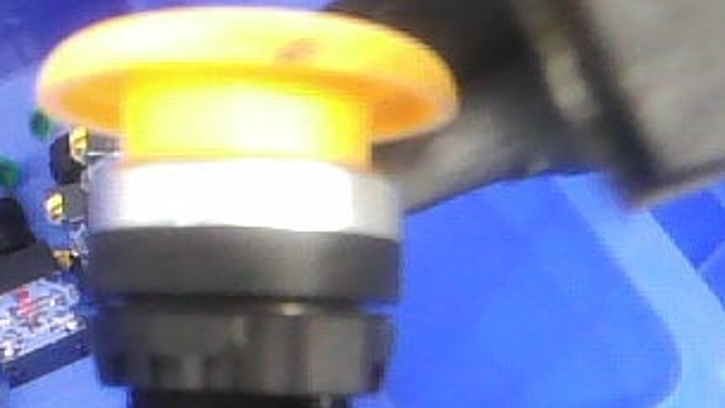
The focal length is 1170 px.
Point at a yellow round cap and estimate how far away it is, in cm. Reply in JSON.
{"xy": [189, 82], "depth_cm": 8.7}
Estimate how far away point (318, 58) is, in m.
0.084
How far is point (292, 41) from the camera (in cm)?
8.3
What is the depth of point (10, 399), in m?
0.426
